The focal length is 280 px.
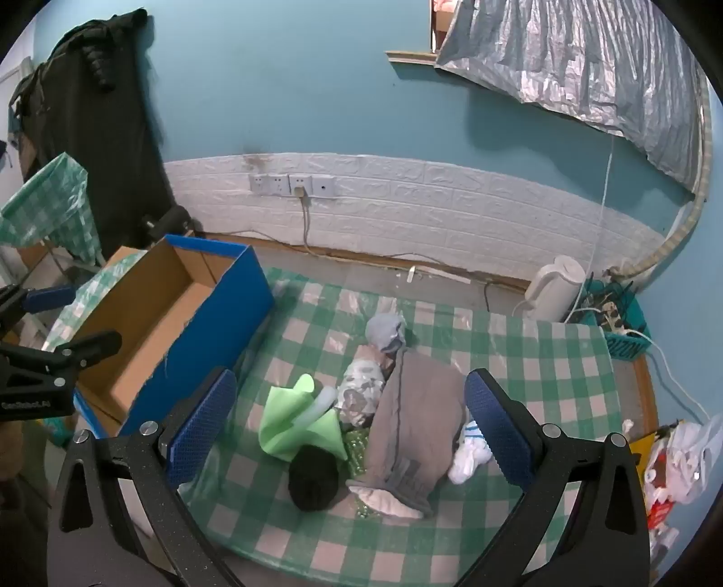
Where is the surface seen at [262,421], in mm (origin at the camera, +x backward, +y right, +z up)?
(-282, -99, -146)

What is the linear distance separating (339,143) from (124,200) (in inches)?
35.66

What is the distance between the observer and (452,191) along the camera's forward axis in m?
0.768

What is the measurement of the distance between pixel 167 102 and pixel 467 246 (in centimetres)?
128.2

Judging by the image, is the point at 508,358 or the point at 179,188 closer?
the point at 508,358

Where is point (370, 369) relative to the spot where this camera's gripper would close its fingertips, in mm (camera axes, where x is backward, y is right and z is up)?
(-196, 24, -56)

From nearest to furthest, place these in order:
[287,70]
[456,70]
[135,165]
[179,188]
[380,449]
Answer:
[380,449], [456,70], [287,70], [135,165], [179,188]

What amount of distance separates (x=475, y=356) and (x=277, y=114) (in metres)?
0.851

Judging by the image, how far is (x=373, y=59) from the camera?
54.6cm

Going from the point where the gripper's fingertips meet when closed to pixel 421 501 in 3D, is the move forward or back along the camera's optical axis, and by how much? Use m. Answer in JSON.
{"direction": "forward", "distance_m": 0.066}

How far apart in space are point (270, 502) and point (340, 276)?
2.756 feet

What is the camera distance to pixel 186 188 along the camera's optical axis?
3.422 feet

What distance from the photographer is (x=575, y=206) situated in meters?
0.635

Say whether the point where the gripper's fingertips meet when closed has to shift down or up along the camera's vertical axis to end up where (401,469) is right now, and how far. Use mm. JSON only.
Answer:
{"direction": "down", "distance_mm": 125}

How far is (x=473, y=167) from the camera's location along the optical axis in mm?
692

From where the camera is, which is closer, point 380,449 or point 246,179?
point 380,449

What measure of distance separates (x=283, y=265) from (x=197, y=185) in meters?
0.538

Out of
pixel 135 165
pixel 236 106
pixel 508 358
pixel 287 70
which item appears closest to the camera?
pixel 508 358

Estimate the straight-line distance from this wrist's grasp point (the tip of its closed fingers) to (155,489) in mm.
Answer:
101

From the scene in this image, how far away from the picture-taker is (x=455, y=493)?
0.243 m

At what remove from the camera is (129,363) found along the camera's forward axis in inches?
14.15

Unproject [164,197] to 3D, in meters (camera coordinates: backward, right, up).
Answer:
(-1.043, -0.863, 0.441)

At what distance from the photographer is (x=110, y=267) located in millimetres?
512

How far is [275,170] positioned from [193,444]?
96.9 cm

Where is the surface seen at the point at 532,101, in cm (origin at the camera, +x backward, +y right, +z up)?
(-43.7, 43.4, 45.1)

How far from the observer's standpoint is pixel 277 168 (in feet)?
2.885

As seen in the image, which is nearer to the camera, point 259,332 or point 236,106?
point 259,332
